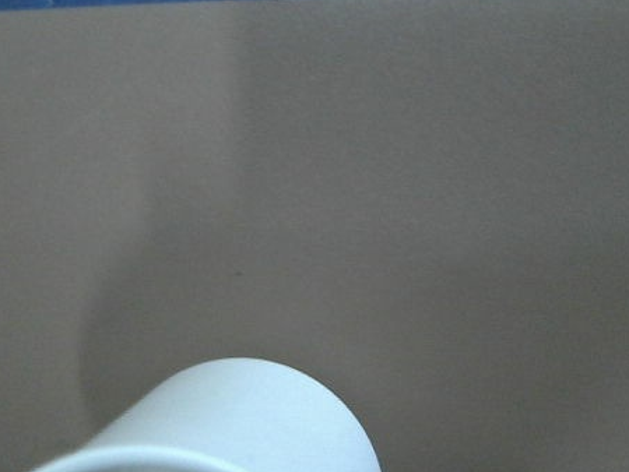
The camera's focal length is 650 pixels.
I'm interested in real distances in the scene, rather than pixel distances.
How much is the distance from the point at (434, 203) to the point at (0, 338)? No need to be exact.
~15 cm

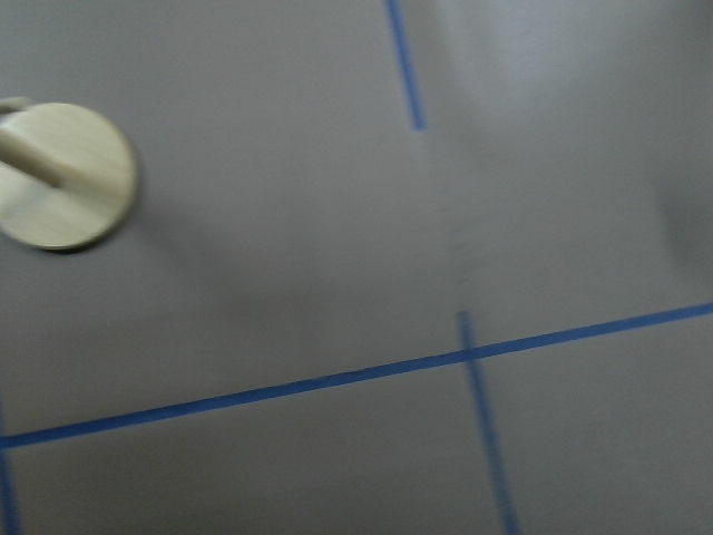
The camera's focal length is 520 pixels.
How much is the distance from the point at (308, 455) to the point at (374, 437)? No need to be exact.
~6 cm

